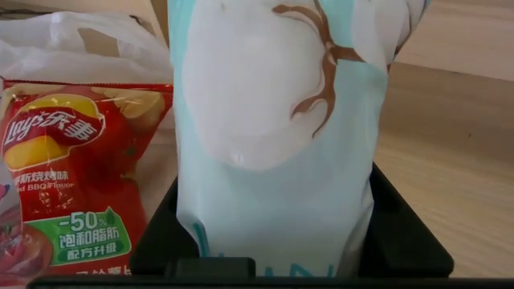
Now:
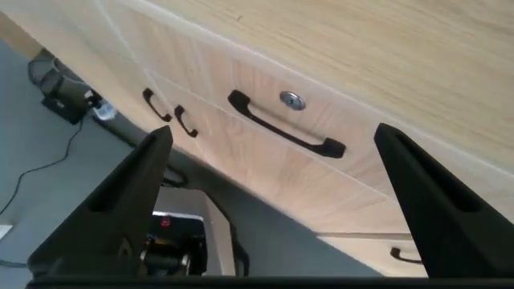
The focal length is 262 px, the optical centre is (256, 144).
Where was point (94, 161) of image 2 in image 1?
out of view
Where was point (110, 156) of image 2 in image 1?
out of view
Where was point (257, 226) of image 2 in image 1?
out of view
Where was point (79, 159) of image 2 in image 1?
out of view
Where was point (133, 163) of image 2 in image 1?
on the gripper
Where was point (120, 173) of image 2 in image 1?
on the gripper
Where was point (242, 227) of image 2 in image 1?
out of view
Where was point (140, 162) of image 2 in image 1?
on the gripper
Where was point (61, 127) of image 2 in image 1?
out of view
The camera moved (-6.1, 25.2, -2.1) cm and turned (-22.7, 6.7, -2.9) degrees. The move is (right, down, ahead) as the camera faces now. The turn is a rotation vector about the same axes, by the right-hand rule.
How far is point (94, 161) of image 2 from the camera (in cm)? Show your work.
Match in image 1: out of view, so can't triangulate
Depth by eye ≈ 107.8 cm
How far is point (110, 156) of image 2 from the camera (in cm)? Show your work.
Match in image 1: out of view, so can't triangulate
Depth by eye ≈ 109.2 cm
